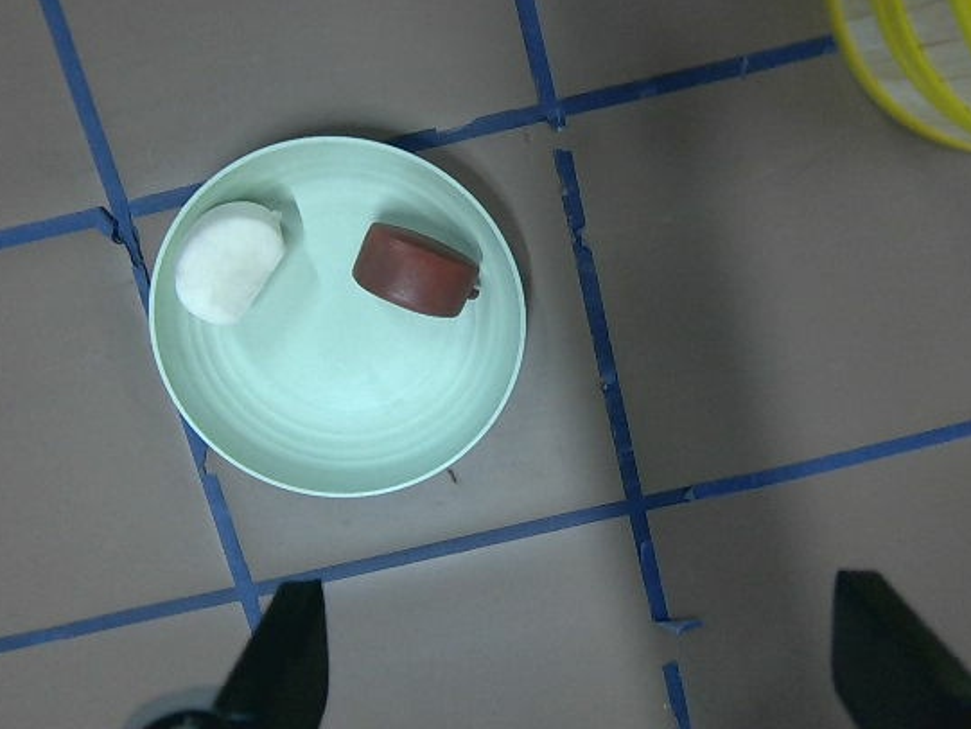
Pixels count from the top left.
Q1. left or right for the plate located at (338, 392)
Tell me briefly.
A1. Confirmed: left.

